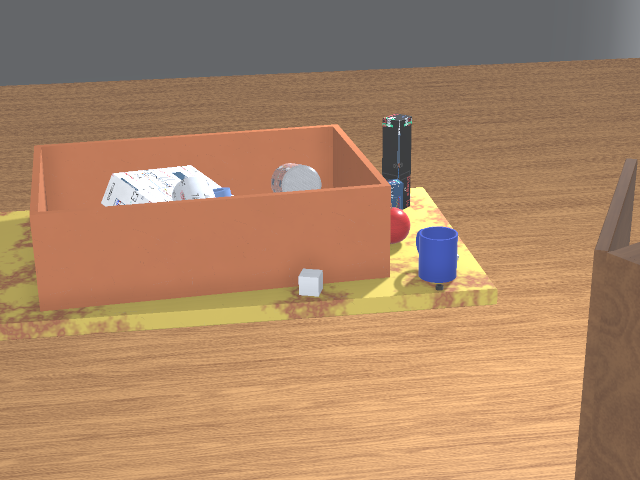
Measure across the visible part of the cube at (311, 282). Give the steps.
Actual span ~ 4.4 cm
Edge pixels: (311, 269), (311, 295)
Span in pixels = 295 - 269 = 26 px
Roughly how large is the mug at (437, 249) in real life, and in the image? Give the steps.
Actual span ~ 10.4 cm
Edge pixels: (437, 226), (437, 282)
Span in pixels = 282 - 226 = 56 px
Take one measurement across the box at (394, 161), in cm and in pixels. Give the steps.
Actual span ~ 5.8 cm
Edge pixels: (382, 161), (410, 161)
Span in pixels = 410 - 382 = 28 px
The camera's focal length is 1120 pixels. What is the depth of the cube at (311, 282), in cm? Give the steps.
Depth = focal length * actual span / span in pixels = 1120 * 4.4 / 26 = 189.5 cm
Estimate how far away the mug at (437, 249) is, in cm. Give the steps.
Depth = focal length * actual span / span in pixels = 1120 * 10.4 / 56 = 208.0 cm
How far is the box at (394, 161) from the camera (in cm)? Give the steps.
Depth = focal length * actual span / span in pixels = 1120 * 5.8 / 28 = 232.0 cm
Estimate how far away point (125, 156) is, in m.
2.18
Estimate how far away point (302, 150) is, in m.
2.26
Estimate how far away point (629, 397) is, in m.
1.10
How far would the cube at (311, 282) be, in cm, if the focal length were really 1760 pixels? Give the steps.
Depth = focal length * actual span / span in pixels = 1760 * 4.4 / 26 = 297.8 cm
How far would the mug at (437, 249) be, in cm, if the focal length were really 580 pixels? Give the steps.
Depth = focal length * actual span / span in pixels = 580 * 10.4 / 56 = 107.7 cm
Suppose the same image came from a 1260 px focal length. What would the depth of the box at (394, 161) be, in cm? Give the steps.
Depth = focal length * actual span / span in pixels = 1260 * 5.8 / 28 = 261.0 cm
